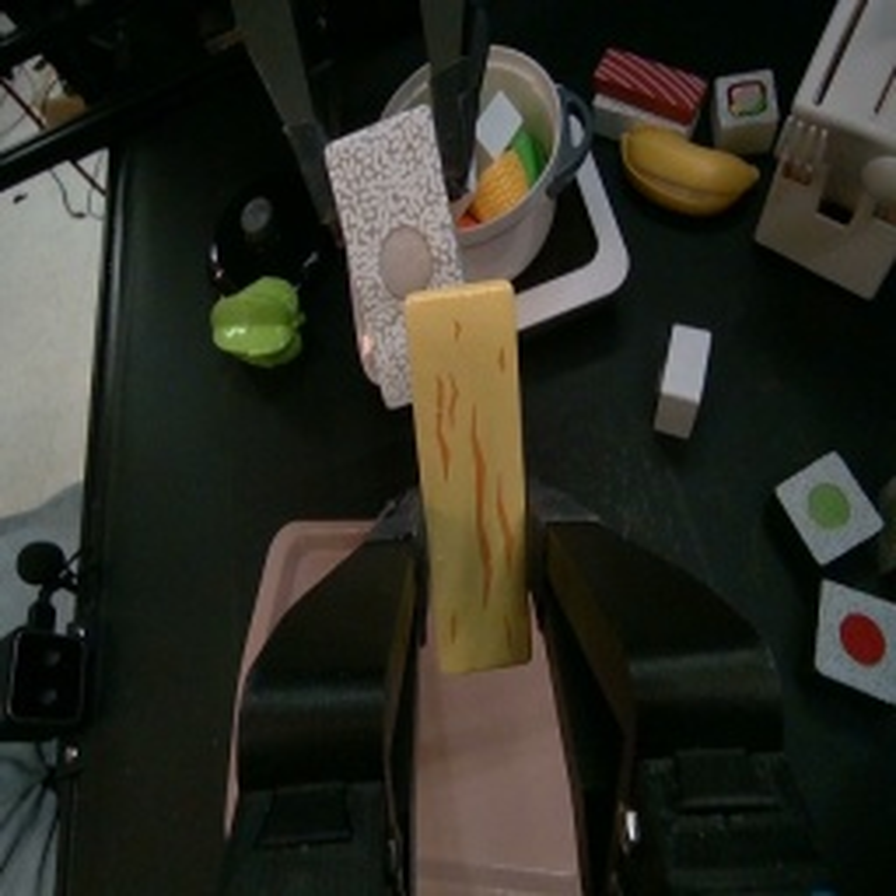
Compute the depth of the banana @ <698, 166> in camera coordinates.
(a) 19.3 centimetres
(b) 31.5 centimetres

b

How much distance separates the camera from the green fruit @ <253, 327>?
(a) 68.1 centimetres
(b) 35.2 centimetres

b

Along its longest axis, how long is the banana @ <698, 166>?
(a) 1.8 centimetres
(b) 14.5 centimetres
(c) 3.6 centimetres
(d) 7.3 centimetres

d

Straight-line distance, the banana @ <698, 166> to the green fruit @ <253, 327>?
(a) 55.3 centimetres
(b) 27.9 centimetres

b

